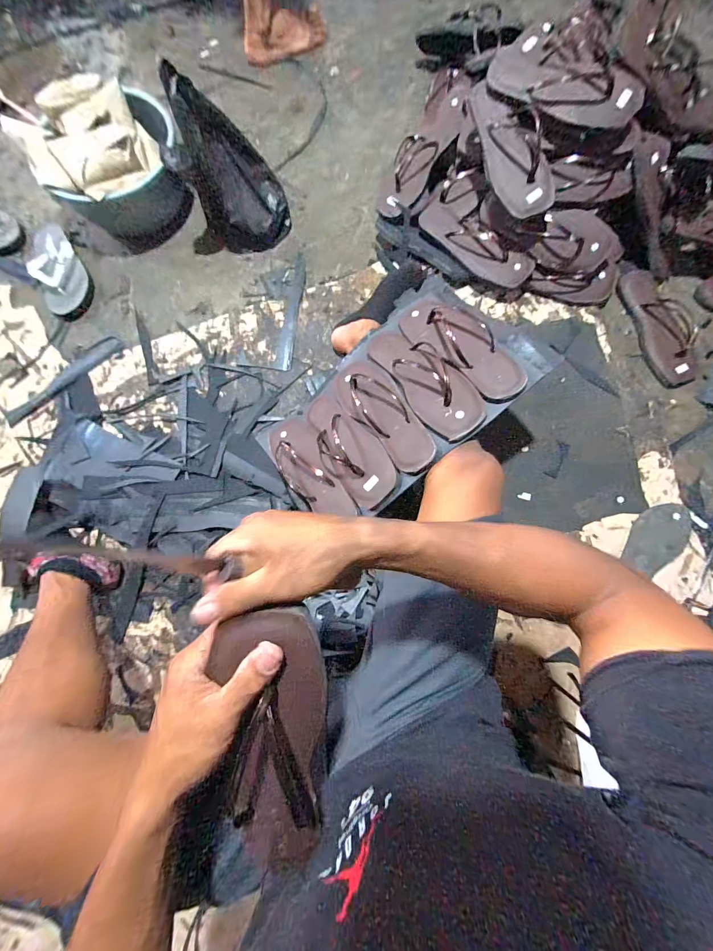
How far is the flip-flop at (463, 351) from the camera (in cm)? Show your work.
Endpoints: (412, 306), (524, 390)
Actual size ≈ 22.9 cm
Size in the image = √((524 − 412)² + (390 − 306)²) = 140 px
Focal length ≈ 330 px
Distance = focal length × actual size / size in the image = 330 × 22.9 / 140 = 54.0 cm
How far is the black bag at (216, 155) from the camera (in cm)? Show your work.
Endpoints: (160, 58), (271, 249)
Actual size ≈ 44.6 cm
Size in the image = √((271 − 160)² + (249 − 58)²) = 221 px
Distance = focal length × actual size / size in the image = 330 × 44.6 / 221 = 66.6 cm
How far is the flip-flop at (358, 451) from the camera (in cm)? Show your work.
Endpoints: (314, 400), (388, 497)
Actual size ≈ 20.8 cm
Size in the image = √((388 − 314)² + (497 − 400)²) = 122 px
Distance = focal length × actual size / size in the image = 330 × 20.8 / 122 = 56.3 cm
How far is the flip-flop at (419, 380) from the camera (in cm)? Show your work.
Endpoints: (378, 333), (476, 431)
Actual size ≈ 22.9 cm
Size in the image = √((476 − 378)² + (431 − 333)²) = 139 px
Distance = focal length × actual size / size in the image = 330 × 22.9 / 139 = 54.4 cm
